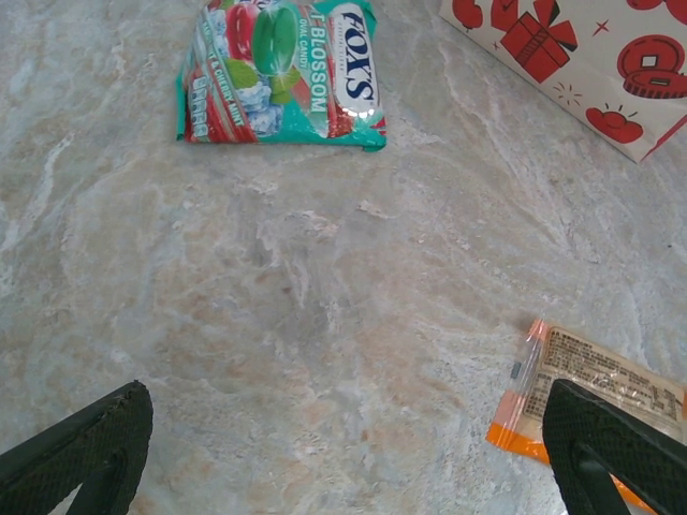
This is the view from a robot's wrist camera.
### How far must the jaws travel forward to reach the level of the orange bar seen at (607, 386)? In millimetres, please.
103 millimetres more.

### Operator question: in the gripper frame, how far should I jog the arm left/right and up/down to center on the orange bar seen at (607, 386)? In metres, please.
Shift 0.145 metres to the right and 0.096 metres down.

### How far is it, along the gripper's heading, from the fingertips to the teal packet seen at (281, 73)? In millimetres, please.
243 millimetres forward.

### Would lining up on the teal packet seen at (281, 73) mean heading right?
no

